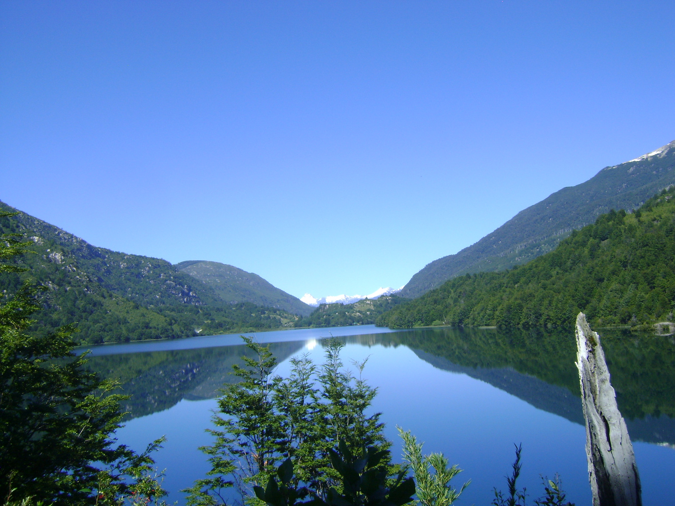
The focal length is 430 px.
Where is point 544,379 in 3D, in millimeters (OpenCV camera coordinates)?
(20244, 12375, 41500)

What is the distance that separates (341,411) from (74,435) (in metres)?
10.3

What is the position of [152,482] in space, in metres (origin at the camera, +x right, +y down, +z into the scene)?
(-4.99, 6.17, 11.44)

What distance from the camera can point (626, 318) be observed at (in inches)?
2847

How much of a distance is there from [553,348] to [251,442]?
50757 millimetres

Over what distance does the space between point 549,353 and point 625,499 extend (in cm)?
5926

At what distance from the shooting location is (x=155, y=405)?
139 ft

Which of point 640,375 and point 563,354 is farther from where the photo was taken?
point 563,354

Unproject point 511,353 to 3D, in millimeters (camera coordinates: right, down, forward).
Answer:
(24559, 14114, 59969)

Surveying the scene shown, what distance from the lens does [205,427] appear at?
32625 mm

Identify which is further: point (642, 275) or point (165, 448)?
point (642, 275)

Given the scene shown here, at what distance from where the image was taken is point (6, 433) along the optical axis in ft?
34.3

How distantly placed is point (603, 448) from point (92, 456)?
15.3m

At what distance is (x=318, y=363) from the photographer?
5350 cm

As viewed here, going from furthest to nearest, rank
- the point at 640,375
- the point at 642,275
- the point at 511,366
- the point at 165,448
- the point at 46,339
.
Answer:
the point at 642,275 > the point at 511,366 > the point at 640,375 > the point at 165,448 > the point at 46,339

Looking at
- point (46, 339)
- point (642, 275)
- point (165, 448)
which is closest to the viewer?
point (46, 339)

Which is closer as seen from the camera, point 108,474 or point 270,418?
point 108,474

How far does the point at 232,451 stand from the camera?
19.0m

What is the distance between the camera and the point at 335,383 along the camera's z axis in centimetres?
2094

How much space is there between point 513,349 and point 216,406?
4494cm

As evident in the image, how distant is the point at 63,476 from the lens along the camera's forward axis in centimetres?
1158

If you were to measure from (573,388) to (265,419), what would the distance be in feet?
97.6

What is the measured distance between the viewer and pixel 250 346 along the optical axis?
22.8 metres
